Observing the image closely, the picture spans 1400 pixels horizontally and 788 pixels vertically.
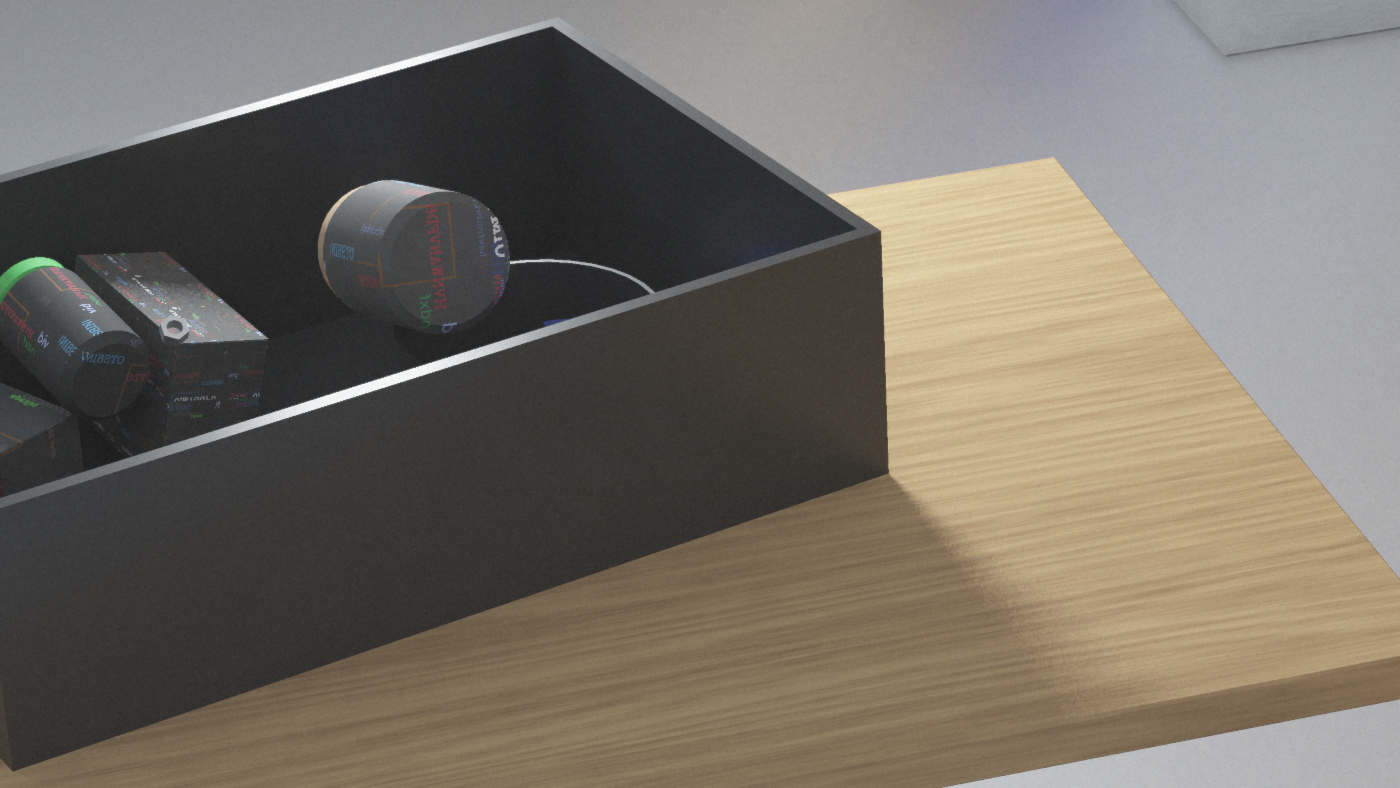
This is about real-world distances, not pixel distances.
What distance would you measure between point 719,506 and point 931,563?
13.8 centimetres

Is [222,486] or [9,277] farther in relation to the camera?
[9,277]

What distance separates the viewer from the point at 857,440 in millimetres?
3074

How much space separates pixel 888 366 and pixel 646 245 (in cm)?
18.7

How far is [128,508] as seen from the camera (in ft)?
9.211

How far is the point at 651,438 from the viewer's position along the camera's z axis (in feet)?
9.802

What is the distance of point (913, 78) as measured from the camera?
201.93 inches

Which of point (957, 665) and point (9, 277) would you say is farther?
point (9, 277)

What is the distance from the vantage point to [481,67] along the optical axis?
3295 mm

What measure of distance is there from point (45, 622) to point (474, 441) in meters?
0.282

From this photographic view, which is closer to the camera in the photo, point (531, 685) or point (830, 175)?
point (531, 685)

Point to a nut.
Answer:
[174, 324]

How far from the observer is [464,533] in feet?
9.649

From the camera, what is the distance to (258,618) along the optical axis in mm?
2886

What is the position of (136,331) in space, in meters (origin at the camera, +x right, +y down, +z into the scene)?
(-0.354, -0.039, 3.101)

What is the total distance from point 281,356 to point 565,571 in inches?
14.31

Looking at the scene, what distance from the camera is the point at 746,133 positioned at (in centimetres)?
503.0

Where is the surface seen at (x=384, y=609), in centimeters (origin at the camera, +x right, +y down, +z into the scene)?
(-18.7, 12.8, 293.2)
